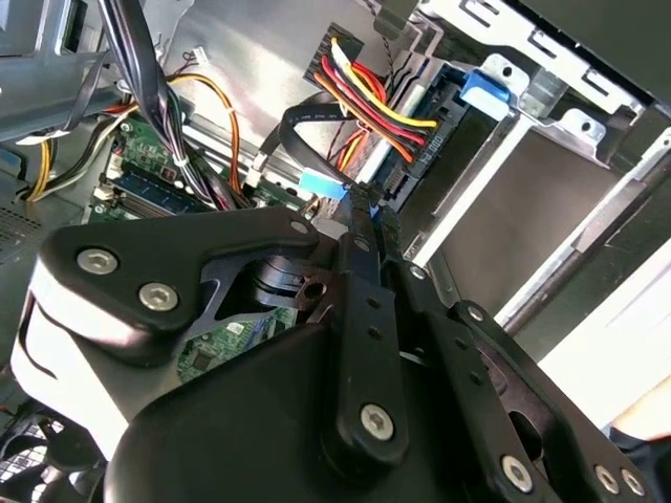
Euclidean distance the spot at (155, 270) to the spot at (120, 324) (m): 0.013
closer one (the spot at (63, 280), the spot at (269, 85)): spot at (63, 280)
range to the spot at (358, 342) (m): 0.078
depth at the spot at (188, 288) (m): 0.075
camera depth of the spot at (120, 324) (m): 0.065
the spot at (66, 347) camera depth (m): 0.069
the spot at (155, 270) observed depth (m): 0.075
